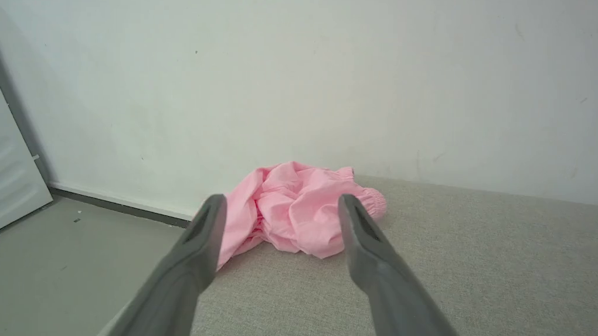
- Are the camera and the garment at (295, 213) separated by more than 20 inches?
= no
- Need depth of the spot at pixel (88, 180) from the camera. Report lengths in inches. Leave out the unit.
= 49.6
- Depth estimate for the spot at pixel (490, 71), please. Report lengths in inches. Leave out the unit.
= 19.3
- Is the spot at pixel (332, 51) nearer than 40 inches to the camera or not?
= yes
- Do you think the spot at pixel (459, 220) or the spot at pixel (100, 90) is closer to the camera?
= spot at pixel (459, 220)
